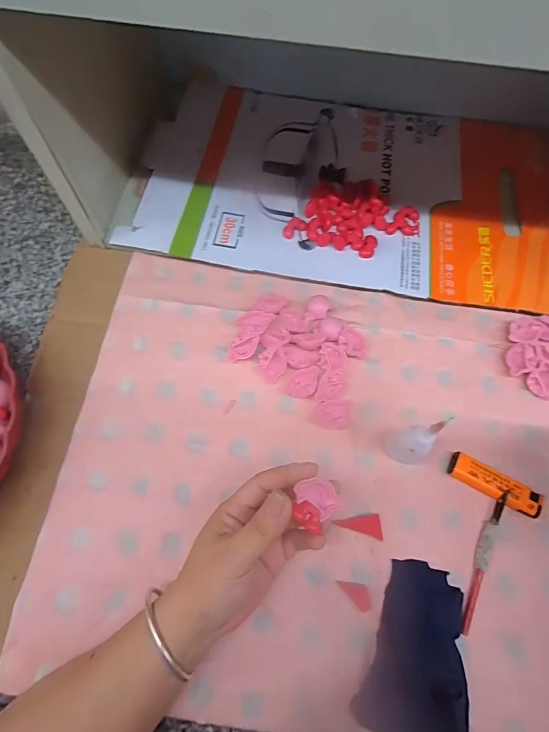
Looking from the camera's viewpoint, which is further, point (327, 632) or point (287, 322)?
point (287, 322)

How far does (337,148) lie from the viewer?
0.47 metres

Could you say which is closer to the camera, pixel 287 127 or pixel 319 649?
pixel 319 649

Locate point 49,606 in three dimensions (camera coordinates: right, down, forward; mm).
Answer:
(-175, 188, 284)

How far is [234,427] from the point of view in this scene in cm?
35.2

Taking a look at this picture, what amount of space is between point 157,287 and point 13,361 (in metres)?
0.16

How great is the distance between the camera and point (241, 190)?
0.44m

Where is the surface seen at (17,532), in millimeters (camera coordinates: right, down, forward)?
(-217, 140, 308)

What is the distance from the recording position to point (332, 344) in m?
0.37

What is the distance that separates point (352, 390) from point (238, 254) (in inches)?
7.68

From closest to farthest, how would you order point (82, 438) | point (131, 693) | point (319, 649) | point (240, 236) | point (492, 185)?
point (131, 693), point (319, 649), point (82, 438), point (240, 236), point (492, 185)

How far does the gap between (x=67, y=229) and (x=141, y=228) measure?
0.10 meters

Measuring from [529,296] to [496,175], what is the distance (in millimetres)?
184

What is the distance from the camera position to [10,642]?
0.28 meters

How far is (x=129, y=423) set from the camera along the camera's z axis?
0.34m

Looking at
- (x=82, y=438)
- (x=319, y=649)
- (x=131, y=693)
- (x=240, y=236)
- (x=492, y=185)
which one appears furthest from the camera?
(x=492, y=185)

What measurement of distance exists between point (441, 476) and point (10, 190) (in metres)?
0.59

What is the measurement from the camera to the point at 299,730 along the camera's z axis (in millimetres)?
268

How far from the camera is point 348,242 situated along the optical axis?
411 mm

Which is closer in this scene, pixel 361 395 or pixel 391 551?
pixel 391 551

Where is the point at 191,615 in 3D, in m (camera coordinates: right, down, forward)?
(-0.052, 0.158, 0.231)

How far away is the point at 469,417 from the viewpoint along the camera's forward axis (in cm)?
35.6

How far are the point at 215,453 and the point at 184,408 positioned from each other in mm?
53
